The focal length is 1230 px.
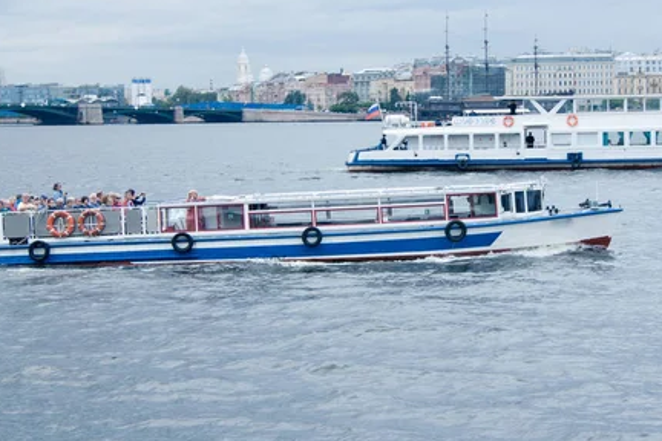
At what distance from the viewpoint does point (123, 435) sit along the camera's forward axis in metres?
19.2

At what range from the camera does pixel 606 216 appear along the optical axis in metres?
34.4

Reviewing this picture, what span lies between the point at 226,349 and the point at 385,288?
7.04 metres

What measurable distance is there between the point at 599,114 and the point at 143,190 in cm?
2619

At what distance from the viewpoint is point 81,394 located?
2152 cm

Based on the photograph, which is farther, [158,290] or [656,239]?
[656,239]

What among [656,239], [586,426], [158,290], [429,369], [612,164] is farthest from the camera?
[612,164]

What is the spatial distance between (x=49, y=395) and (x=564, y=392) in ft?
28.9

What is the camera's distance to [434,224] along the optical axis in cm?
3401

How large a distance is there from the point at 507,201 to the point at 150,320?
1191 centimetres

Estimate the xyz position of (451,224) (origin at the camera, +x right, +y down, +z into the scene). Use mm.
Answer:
(3325, 106, 33904)

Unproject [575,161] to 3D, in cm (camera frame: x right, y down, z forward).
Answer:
(1374, -332, 6871)

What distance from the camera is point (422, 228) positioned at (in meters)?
34.0

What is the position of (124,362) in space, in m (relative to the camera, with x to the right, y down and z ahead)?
(-3.93, 2.70, 23.63)

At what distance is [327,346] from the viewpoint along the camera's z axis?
24304mm

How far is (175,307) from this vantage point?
2890 cm

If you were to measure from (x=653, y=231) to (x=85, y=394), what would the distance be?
972 inches

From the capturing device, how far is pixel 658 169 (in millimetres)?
68610

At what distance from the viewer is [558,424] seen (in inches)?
746

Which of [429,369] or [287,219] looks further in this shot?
[287,219]

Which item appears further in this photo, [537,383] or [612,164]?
[612,164]

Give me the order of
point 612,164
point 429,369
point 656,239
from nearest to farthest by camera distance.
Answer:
point 429,369 → point 656,239 → point 612,164

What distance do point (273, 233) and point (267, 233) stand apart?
0.56 feet
